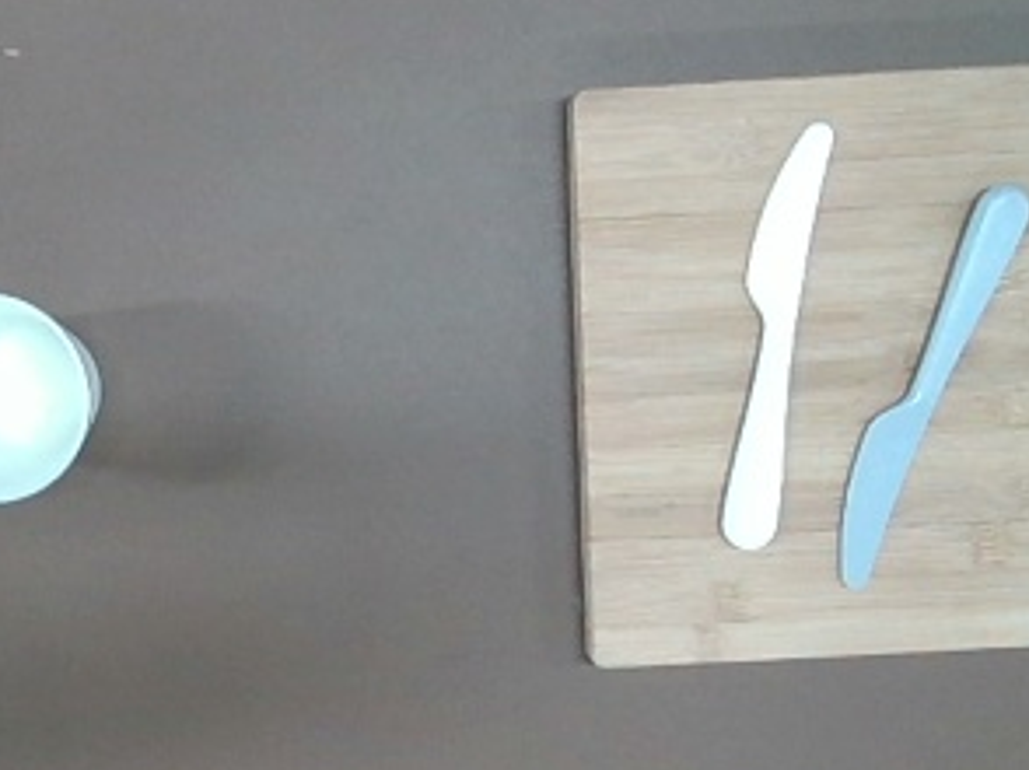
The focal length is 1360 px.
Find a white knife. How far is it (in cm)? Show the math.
Pixel: (785, 225)
Edges: (740, 547), (800, 139)
Span in pixels = √((800 - 740)² + (547 - 139)²) = 412 px
Actual span ≈ 16.7 cm
Depth = focal length · actual span / span in pixels = 1360 · 16.7 / 412 = 55.1 cm
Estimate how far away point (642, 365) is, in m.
0.555
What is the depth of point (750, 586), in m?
0.565
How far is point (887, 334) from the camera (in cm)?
55.2
